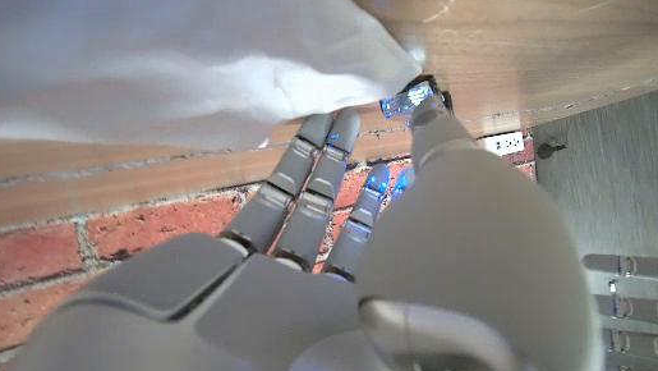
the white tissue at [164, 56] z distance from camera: 8.5 cm
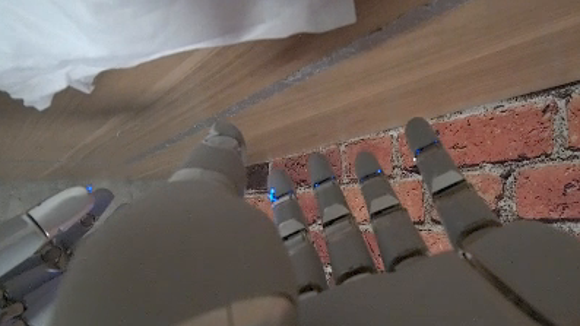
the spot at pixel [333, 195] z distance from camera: 14.5 cm
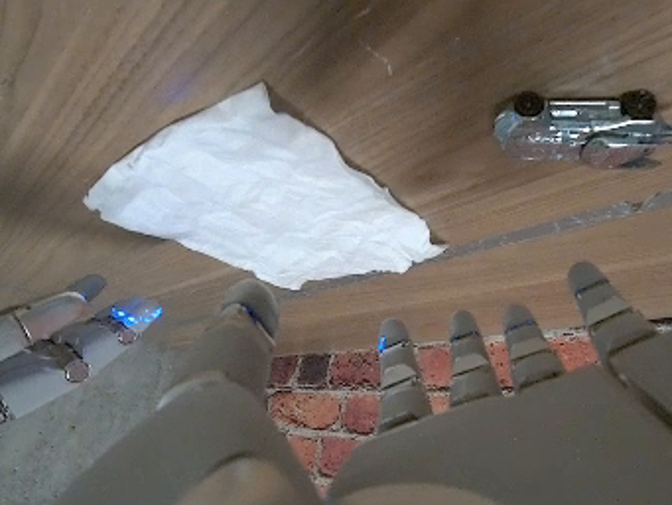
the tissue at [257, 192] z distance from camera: 28.2 cm
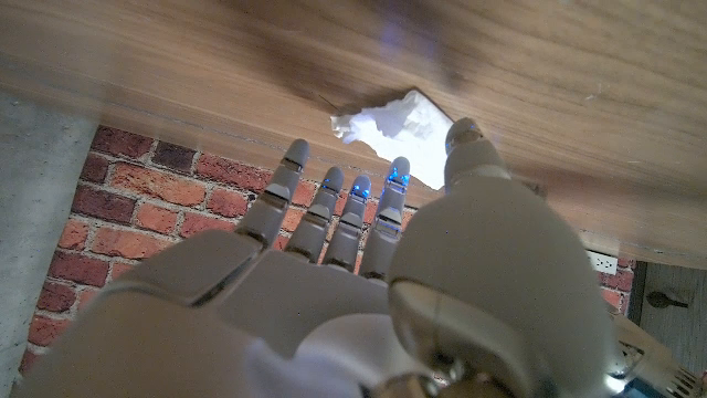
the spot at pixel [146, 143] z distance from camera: 57.3 cm
